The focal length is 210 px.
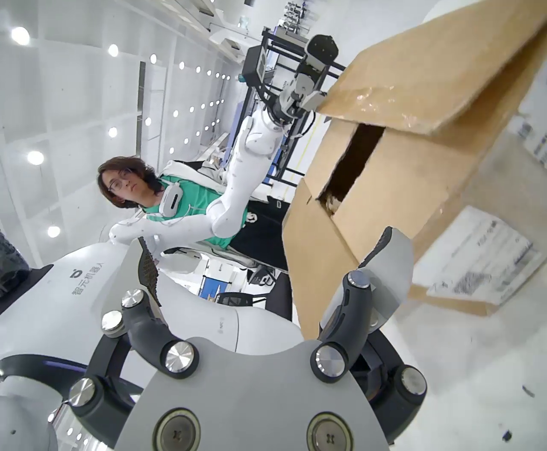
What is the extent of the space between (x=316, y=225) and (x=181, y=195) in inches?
29.69

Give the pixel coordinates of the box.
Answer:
(406, 128)

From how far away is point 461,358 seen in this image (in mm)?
206

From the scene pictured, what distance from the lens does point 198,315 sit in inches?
17.44

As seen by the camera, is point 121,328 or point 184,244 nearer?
point 121,328

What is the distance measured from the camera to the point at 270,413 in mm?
48

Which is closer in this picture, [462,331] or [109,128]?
[462,331]

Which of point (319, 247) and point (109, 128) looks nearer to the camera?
point (319, 247)

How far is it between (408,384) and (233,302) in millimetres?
1694

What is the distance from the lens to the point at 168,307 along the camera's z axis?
425 millimetres

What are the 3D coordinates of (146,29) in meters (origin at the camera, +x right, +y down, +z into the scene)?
(-2.231, -3.602, 3.657)

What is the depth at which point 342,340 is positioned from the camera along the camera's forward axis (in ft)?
0.21

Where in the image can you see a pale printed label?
[483,252]

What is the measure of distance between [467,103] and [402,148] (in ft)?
0.23

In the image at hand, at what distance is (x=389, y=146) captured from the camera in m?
0.20

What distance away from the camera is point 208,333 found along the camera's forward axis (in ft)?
1.39

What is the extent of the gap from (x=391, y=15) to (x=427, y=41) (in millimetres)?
2800

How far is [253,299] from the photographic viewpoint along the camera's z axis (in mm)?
1836

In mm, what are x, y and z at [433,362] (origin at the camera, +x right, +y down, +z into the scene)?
(213, 181, 235)
